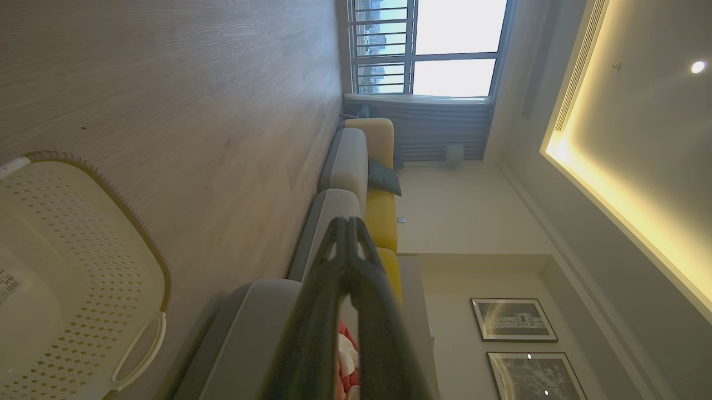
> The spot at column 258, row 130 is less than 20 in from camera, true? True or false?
False.
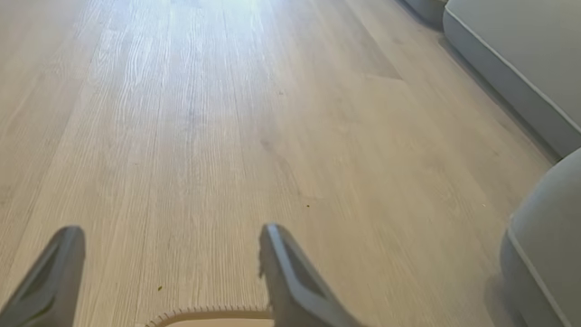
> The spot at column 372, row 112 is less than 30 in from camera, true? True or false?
False.
